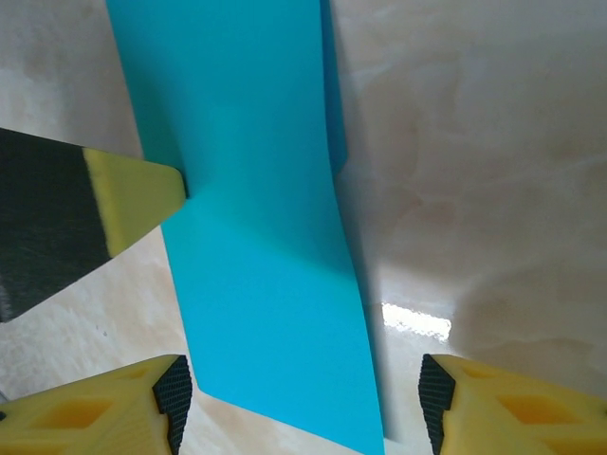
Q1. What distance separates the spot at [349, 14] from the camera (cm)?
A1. 9.5

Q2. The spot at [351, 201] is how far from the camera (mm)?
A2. 108

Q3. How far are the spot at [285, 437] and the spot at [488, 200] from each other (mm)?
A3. 124

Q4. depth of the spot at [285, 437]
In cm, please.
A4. 15.2

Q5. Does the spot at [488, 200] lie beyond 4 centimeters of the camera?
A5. Yes

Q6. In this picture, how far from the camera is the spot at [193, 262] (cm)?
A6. 15.9

